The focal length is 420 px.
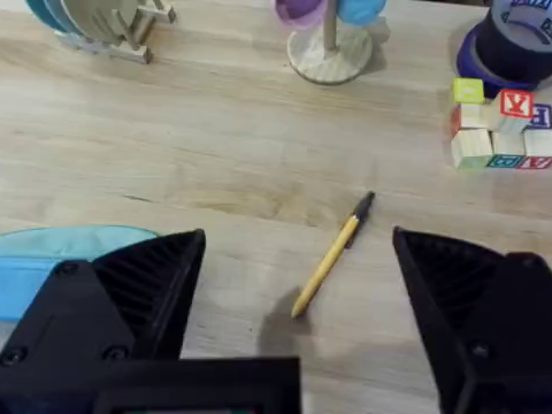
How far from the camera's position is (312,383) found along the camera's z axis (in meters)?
0.375

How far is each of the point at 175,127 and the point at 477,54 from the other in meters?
0.345

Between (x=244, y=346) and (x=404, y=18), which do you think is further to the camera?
(x=404, y=18)

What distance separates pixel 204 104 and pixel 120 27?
0.145 metres

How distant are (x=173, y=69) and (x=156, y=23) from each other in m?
0.079

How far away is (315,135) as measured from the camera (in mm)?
463

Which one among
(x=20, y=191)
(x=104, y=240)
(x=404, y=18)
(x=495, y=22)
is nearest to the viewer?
(x=104, y=240)

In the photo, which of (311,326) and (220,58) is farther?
(220,58)

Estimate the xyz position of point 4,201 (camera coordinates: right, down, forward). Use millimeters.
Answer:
(-296, -6, 471)

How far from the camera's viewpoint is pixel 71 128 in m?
0.497

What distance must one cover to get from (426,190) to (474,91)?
116 mm

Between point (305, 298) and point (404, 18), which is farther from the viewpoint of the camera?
point (404, 18)

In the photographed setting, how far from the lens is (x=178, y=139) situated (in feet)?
1.569

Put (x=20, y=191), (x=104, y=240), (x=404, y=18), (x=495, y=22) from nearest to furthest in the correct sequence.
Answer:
1. (x=104, y=240)
2. (x=495, y=22)
3. (x=20, y=191)
4. (x=404, y=18)

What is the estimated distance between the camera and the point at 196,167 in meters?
0.463

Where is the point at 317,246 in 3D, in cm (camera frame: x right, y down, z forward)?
(4.2, 4.0, 41.8)

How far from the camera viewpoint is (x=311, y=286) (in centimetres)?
39.7

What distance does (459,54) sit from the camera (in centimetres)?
46.4

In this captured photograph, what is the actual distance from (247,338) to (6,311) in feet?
0.712

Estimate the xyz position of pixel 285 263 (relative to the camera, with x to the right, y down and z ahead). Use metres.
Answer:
(0.010, 0.056, 0.416)

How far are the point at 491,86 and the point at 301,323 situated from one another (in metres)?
0.320

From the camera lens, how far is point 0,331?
0.421 metres

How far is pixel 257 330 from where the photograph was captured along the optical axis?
0.396 meters
